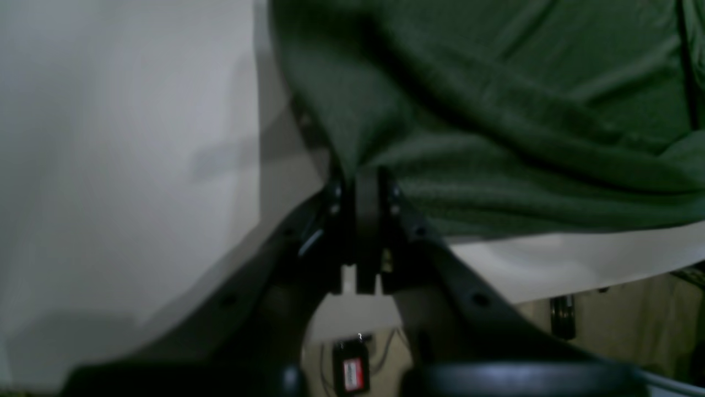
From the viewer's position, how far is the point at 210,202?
12.2cm

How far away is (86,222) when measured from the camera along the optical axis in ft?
0.35

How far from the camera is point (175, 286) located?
0.12 meters

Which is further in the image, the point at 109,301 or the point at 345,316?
the point at 345,316

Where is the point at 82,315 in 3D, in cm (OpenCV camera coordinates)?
(-9.9, 4.1, 10.6)

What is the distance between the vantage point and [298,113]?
0.13 metres

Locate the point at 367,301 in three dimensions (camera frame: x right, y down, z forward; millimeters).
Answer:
(5, 50, 150)

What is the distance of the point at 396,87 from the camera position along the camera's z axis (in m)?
0.15

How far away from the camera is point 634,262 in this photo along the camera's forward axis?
229 mm

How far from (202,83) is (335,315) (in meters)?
0.12

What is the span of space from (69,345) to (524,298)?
0.23 m

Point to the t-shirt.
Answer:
[495,99]

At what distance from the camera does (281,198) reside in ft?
0.44

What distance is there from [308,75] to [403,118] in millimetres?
49

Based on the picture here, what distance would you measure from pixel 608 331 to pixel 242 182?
1.76 metres

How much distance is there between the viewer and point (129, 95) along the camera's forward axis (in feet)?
0.37
